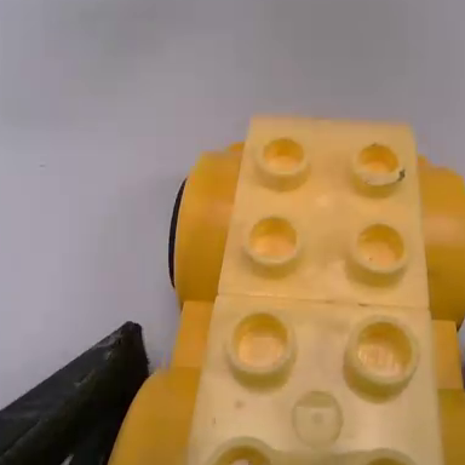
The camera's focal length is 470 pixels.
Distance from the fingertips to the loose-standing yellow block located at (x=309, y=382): 35 mm.
